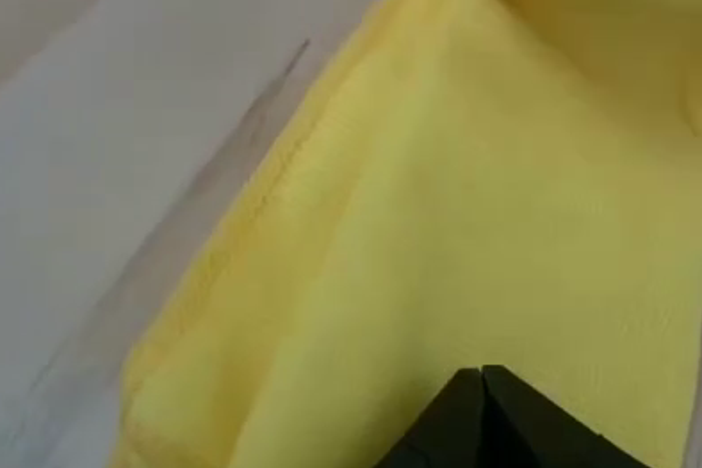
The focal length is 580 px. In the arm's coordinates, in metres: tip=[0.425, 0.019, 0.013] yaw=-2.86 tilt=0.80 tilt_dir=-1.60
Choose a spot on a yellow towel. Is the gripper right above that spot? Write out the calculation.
Yellow towel: at (494, 287)
Going straight down, the gripper lands at: (449, 410)
Gap right in the picture: about 0.008 m
Gap up in the picture: about 0.026 m
Picture right, in the arm's axes = (cos(yaw), sin(yaw)) = (cos(-2.86), sin(-2.86)) = (-0.961, -0.278)
Picture up, in the arm's axes = (-sin(yaw), cos(yaw)) = (0.278, -0.961)
Move = gap right * picture right + gap up * picture up = 0.008 * (-0.961, -0.278) + 0.026 * (0.278, -0.961) = (0.000, -0.027) m
Goal = tip + move = (0.425, 0.019) + (0.000, -0.027) = (0.425, -0.008) m
Distance to move = sqrt(0.000^2 + (-0.027)^2) = 0.027 m
Lined up (within 0.02 m)? 0.027 >= 0.02, so no
